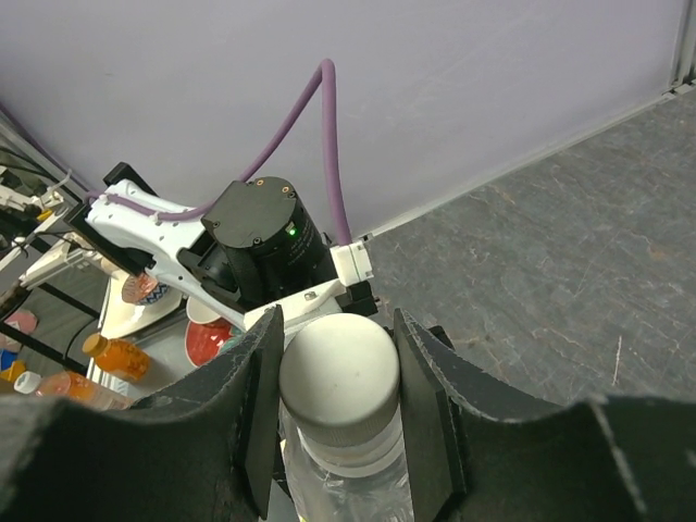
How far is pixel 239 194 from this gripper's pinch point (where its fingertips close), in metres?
0.151

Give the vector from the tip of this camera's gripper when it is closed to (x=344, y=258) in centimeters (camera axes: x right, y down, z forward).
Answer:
(0.1, -2.2, 4.6)

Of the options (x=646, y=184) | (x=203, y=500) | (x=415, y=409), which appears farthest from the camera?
(x=646, y=184)

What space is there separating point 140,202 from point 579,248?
1.932ft

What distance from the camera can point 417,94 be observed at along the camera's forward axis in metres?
0.701

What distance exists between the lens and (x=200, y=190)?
0.746 metres

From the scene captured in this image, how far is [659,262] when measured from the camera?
1.853 feet

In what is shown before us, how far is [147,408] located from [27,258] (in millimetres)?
748

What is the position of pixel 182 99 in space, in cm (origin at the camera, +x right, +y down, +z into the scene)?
(-24.5, -24.2, 63.0)

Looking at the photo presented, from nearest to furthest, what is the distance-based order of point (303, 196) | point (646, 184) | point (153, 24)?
point (153, 24)
point (646, 184)
point (303, 196)

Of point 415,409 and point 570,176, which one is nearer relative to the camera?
point 415,409

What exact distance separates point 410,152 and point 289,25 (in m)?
0.304

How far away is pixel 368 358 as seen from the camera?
0.128 meters

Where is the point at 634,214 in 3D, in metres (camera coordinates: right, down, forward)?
(0.426, -0.069, 0.621)

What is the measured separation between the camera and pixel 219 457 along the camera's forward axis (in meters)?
0.072

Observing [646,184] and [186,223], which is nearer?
[186,223]

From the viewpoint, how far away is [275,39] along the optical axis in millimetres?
598

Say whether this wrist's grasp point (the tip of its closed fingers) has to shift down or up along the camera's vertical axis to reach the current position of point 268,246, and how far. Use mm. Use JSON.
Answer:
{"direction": "up", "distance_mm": 30}

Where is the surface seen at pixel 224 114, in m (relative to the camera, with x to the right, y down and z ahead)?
(-0.189, -0.229, 0.659)

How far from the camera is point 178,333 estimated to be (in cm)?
86.2

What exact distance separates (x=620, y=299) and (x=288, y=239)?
0.504 m

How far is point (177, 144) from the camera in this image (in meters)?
0.678

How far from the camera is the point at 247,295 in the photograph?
299mm

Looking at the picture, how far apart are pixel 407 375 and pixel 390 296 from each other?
1.952 feet

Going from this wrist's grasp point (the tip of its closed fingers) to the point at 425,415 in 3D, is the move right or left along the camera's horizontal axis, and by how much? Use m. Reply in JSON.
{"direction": "right", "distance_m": 0.020}

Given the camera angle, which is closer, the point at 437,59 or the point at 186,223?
the point at 186,223

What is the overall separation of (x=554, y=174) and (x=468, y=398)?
752 mm
